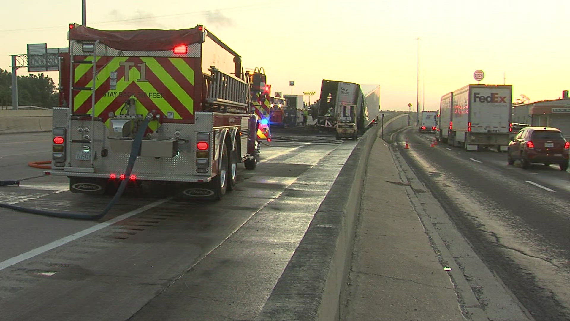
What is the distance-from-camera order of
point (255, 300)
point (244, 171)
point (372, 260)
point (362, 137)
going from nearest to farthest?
point (255, 300) < point (372, 260) < point (244, 171) < point (362, 137)

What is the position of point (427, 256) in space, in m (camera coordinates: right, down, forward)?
(1.93, 1.30, 7.16)

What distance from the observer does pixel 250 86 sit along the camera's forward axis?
539 inches

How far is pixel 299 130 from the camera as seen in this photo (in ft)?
149

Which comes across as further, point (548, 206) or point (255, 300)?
point (548, 206)

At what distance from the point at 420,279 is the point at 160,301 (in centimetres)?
305

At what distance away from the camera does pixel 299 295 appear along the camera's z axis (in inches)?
137

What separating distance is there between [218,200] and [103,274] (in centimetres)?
445

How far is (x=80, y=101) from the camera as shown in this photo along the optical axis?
8500mm

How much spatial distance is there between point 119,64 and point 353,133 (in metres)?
28.8

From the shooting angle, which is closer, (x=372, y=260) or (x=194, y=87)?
(x=372, y=260)

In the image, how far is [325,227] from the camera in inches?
221

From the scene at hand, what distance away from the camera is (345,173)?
460 inches

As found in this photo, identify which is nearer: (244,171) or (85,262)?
(85,262)

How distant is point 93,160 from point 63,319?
4.83 m

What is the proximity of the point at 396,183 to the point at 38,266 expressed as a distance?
11849 millimetres

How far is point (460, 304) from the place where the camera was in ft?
17.6

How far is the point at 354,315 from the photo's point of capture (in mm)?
4773

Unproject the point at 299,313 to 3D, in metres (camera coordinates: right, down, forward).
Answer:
(0.09, 0.90, 3.15)

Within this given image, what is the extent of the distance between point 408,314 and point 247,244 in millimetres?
2315

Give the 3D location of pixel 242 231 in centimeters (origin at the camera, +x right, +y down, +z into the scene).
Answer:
(-58, 97, 726)

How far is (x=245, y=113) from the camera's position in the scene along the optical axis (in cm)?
1223

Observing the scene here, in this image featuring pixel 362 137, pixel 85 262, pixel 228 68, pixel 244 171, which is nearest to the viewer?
pixel 85 262
